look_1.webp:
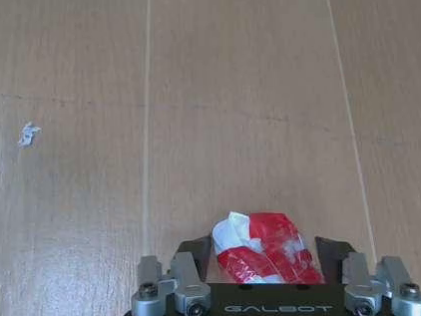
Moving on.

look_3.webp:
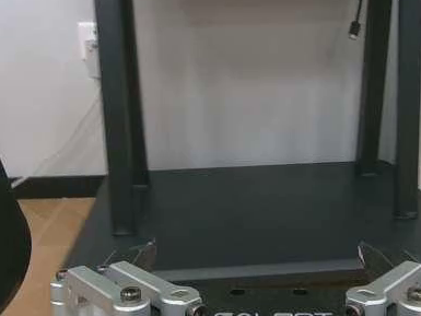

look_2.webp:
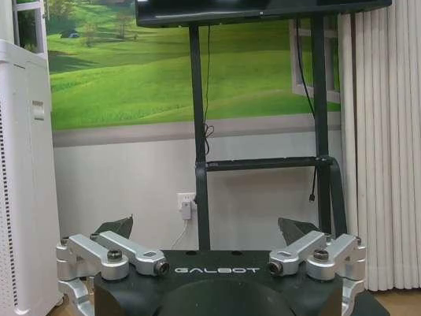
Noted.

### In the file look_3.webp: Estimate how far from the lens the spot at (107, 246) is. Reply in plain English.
The depth is 74.8 cm.

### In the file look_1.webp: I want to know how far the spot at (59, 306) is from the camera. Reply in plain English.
20.8 cm from the camera.

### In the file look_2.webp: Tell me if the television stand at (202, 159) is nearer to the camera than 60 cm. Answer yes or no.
No

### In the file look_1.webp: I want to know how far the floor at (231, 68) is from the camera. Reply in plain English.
26.8 cm.

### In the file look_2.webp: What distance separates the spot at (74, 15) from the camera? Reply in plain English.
About 144.3 cm.

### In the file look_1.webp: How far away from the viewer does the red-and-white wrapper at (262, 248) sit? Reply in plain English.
Approximately 21.5 cm.

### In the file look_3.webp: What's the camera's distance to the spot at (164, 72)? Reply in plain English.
That's 102.1 cm.

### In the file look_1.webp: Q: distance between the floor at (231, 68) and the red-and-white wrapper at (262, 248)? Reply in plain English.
Close to 12.5 cm.

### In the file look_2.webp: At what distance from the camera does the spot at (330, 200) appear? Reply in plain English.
About 135.7 cm.

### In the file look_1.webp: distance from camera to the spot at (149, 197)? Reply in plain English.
Roughly 23.0 cm.

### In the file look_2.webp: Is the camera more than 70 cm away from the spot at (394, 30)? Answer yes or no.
Yes

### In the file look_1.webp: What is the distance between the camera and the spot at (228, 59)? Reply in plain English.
It's roughly 27.0 cm from the lens.

